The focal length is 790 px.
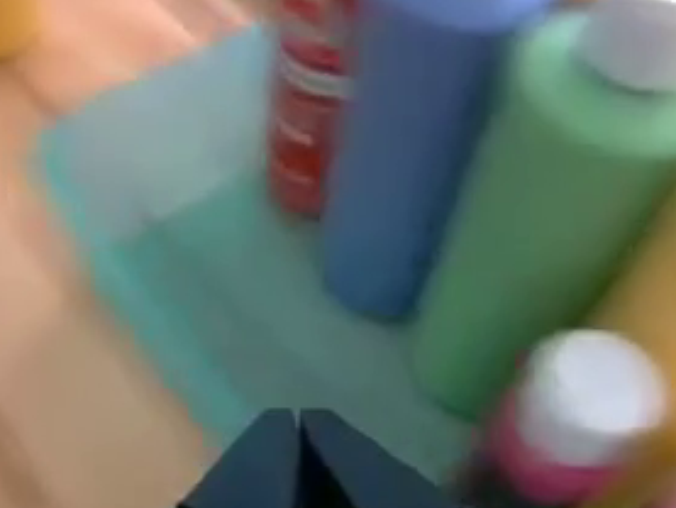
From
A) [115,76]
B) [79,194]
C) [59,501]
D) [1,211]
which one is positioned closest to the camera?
[59,501]

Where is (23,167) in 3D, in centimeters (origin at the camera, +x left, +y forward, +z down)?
(13.5, 32.8, -3.8)

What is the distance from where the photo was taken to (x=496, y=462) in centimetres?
20.8

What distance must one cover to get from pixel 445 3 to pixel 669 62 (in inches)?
2.08

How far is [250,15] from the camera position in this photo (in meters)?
0.40

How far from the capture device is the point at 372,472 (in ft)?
0.27

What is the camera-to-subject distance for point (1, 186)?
32.0 cm

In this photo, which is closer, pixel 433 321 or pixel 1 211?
pixel 433 321

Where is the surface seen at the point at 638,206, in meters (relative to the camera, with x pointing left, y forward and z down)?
(-0.068, 0.192, -0.010)

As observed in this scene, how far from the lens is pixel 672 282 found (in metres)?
0.18

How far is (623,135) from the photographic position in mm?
178

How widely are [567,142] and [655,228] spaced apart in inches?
1.24

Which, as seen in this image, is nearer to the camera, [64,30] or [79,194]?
[79,194]

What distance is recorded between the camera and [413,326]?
0.28m

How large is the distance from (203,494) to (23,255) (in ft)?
0.83

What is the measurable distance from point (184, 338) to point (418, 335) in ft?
0.28

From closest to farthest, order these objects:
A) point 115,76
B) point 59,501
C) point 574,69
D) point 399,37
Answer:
point 574,69 < point 399,37 < point 59,501 < point 115,76

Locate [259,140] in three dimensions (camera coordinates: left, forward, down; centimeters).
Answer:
(3.4, 33.4, -4.7)

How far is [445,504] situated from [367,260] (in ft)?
0.68

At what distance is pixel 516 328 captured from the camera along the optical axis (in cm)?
24.0

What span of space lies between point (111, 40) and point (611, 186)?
273mm

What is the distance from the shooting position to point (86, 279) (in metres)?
0.30
